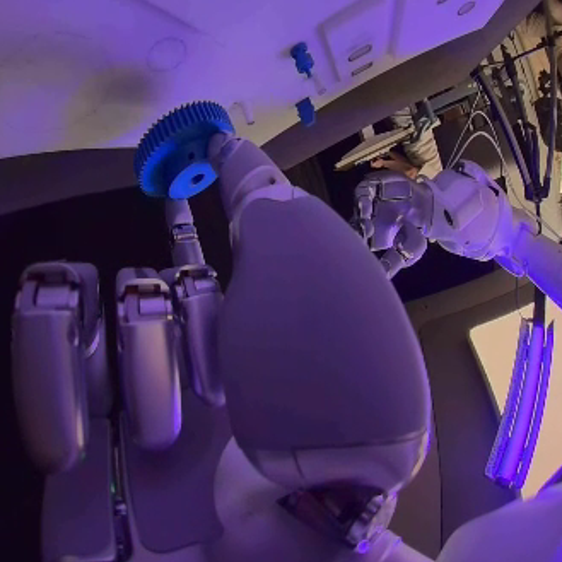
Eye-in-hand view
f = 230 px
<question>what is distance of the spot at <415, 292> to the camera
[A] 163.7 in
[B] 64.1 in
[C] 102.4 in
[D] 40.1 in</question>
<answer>[C]</answer>
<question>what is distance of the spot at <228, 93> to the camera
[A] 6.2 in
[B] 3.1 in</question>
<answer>[A]</answer>
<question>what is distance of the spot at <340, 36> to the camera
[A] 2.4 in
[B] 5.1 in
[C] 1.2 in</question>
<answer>[B]</answer>
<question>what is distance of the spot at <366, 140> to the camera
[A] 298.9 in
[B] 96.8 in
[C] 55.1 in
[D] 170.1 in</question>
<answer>[C]</answer>
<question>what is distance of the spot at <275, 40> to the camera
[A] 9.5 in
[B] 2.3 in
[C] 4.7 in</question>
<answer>[C]</answer>
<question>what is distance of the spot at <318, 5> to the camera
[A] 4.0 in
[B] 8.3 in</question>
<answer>[A]</answer>
